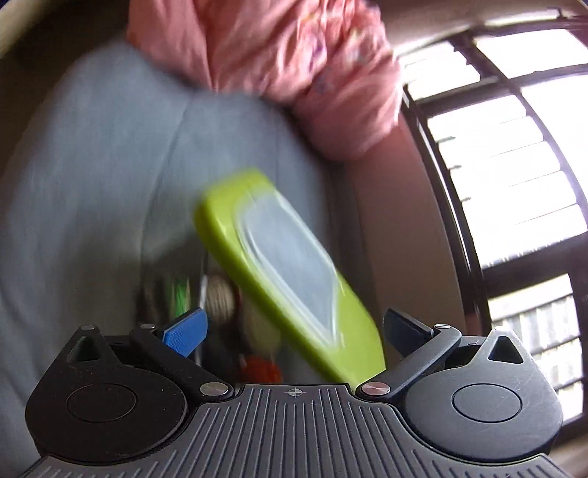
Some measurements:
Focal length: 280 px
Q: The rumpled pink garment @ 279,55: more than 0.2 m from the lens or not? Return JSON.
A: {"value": true}
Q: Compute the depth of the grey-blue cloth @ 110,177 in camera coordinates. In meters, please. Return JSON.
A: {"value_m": 0.284}
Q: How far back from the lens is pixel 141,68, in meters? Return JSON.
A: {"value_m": 0.354}
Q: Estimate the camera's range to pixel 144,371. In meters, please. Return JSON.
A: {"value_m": 0.065}
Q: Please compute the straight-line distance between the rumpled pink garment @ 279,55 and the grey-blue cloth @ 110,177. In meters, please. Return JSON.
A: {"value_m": 0.358}
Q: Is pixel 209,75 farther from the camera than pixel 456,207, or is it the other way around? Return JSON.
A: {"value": "pixel 456,207"}
